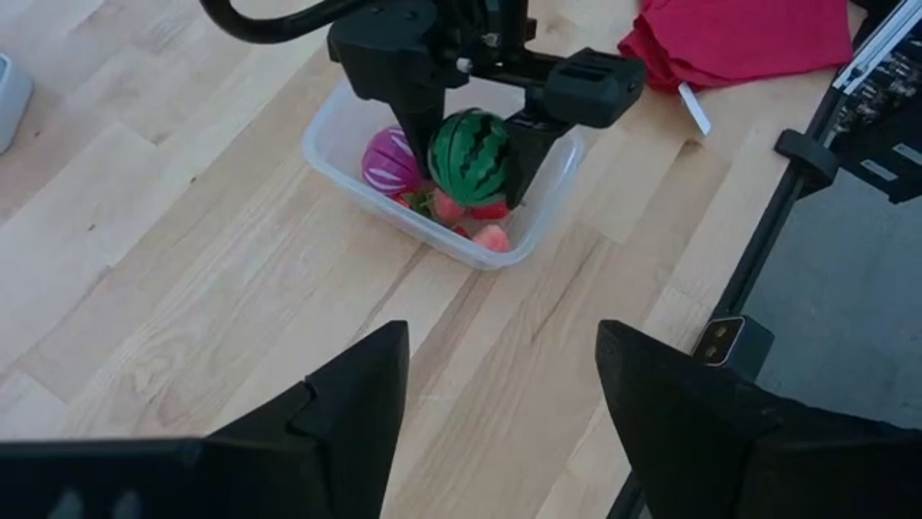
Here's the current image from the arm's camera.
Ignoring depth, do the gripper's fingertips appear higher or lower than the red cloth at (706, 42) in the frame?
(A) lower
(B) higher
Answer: (A)
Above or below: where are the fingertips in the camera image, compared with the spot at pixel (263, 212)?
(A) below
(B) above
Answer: (A)
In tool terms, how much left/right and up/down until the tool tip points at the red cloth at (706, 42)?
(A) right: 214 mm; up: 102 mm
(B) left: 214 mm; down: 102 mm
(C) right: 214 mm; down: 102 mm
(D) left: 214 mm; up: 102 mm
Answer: (A)
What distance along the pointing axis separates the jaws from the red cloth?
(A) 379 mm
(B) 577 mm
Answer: (A)
